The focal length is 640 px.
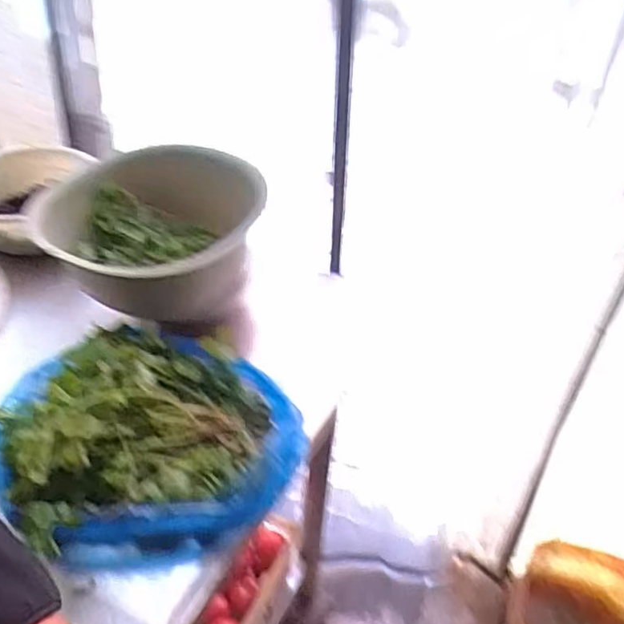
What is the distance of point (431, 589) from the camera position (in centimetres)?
151.1

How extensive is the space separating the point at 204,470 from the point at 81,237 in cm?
36.4

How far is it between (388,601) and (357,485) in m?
0.613

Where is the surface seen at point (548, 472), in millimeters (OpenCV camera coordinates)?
(488, 332, 1342)

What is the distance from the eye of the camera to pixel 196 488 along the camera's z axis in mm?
598

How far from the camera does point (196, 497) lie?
58.6cm

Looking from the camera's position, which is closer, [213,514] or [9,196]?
[213,514]

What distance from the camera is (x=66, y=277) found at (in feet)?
2.840

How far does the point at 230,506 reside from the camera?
57.5 cm

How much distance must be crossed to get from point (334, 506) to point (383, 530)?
0.138 metres

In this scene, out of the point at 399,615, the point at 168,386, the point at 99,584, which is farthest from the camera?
the point at 399,615

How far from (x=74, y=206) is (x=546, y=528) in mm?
1207

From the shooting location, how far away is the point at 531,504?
1.430 meters

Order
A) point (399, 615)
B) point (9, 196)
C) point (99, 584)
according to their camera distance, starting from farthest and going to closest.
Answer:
1. point (399, 615)
2. point (9, 196)
3. point (99, 584)

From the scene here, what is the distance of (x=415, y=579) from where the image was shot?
1.521 meters

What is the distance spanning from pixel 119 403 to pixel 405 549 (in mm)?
1182

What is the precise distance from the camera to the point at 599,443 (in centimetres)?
128.5

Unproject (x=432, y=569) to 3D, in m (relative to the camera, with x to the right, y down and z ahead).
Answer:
(0.290, 0.621, 1.539)

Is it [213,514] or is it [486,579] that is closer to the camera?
[213,514]

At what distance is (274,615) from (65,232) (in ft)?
2.543

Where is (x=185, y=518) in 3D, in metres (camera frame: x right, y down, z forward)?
(-0.114, 0.186, 0.566)

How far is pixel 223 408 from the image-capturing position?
2.187ft

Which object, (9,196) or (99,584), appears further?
(9,196)
